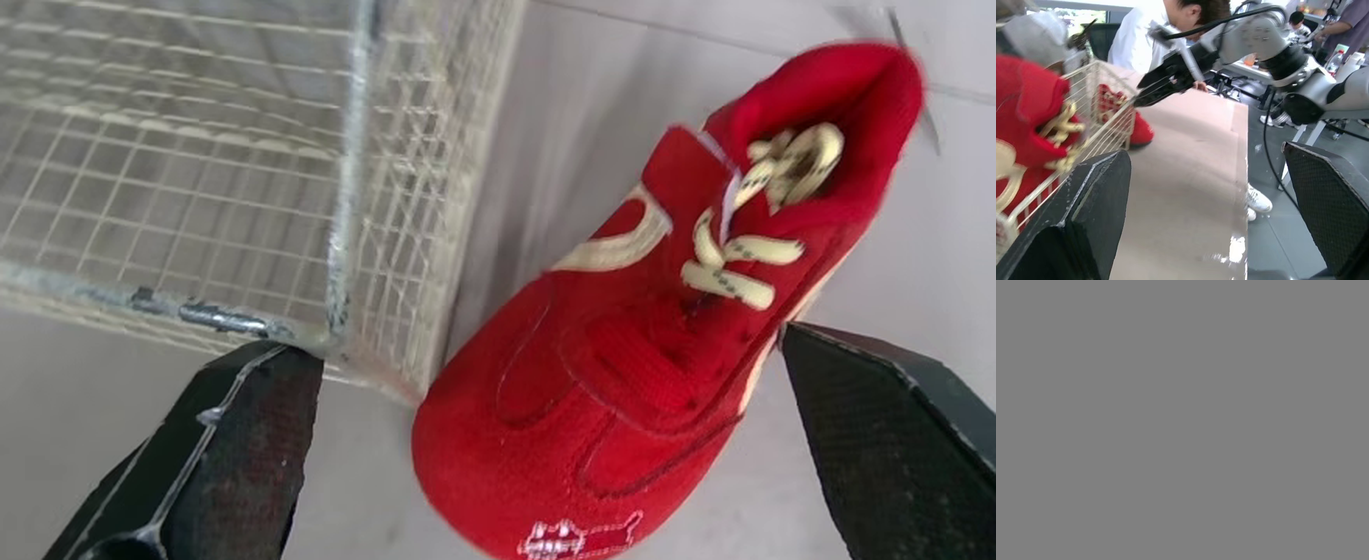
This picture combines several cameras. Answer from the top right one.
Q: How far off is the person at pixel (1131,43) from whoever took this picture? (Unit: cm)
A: 88.6 centimetres.
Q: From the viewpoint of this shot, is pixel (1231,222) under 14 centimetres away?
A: No.
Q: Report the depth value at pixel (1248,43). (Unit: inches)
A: 12.4 inches.
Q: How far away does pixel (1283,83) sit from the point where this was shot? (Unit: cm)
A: 34.9 centimetres.
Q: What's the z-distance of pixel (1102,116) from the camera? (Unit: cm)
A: 39.2 centimetres.
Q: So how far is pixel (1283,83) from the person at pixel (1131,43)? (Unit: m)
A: 0.703 metres.
